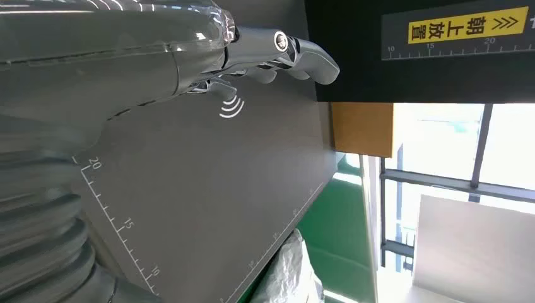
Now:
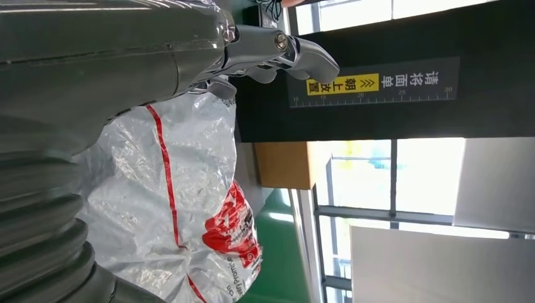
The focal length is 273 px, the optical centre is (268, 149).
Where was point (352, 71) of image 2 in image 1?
[482, 7]
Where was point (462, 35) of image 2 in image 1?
out of view
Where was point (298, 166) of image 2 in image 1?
[379, 131]
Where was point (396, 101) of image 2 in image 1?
out of view
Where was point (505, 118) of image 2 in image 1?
out of view
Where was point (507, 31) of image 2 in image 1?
out of view
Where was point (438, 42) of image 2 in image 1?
out of view
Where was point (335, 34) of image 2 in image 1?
out of view
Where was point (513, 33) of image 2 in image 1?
out of view
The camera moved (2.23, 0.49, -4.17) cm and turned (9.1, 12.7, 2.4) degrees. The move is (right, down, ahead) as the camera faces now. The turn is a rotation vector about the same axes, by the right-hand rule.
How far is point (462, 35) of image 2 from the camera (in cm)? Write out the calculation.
Match in image 1: out of view, so can't triangulate
Depth by eye ≈ 27.9 cm
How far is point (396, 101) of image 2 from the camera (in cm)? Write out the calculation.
Match in image 1: out of view, so can't triangulate
Depth by eye ≈ 32.5 cm
